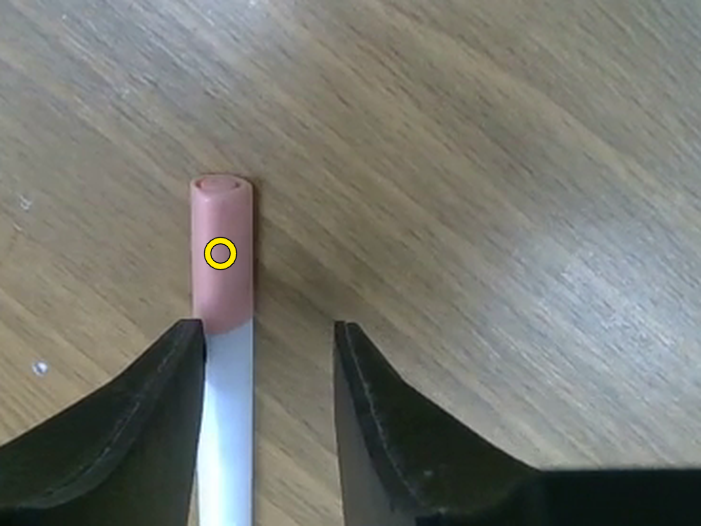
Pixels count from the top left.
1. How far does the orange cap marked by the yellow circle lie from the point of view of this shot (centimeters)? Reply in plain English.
From where the picture was taken, the orange cap marked by the yellow circle is about 14.9 cm away.
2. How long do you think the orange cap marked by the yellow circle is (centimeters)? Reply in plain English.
The maximum extent of the orange cap marked by the yellow circle is roughly 3.3 cm.
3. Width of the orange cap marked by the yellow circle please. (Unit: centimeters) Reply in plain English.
The orange cap marked by the yellow circle is roughly 1.3 cm across.
